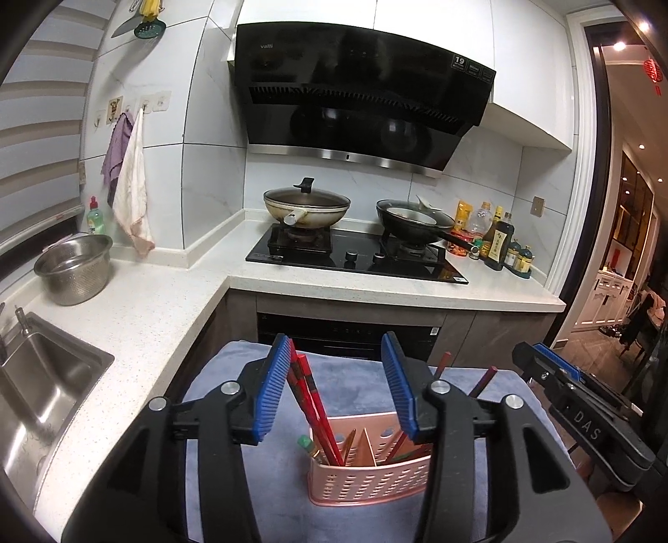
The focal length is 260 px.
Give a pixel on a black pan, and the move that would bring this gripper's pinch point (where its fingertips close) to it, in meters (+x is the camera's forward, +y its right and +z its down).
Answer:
(413, 222), offset (0.712, 0.273, -0.204)

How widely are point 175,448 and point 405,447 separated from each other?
29.7cm

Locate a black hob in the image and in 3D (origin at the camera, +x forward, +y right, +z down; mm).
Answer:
(355, 259), at (836, 68, -38)

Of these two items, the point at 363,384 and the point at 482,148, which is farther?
the point at 482,148

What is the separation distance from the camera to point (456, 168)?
111.6cm

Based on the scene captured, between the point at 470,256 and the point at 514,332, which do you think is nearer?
the point at 514,332

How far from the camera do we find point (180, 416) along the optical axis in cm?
6.7

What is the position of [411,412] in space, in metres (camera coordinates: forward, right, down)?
(0.073, 0.025, 0.047)

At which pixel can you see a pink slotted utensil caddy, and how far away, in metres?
(372, 480), 0.198 metres

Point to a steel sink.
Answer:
[42,389]

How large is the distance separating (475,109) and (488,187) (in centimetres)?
58.3

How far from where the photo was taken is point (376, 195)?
3.843 feet

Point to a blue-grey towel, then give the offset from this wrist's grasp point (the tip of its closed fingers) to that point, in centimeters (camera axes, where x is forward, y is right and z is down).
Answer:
(355, 389), offset (31.2, 3.9, 18.4)

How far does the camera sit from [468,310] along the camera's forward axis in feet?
2.50

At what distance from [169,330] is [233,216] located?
27.78 inches

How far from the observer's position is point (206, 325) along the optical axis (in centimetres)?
54.2

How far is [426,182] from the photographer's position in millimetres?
1146

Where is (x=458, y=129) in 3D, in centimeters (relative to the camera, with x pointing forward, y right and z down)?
(82.6, 49.3, -56.4)

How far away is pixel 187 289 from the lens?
1.871ft

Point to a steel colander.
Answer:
(75, 267)

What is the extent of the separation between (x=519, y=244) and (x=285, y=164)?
1.25 metres

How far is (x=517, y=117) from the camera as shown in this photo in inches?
26.17

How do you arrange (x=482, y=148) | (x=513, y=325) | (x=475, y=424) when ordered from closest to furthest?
(x=475, y=424), (x=513, y=325), (x=482, y=148)
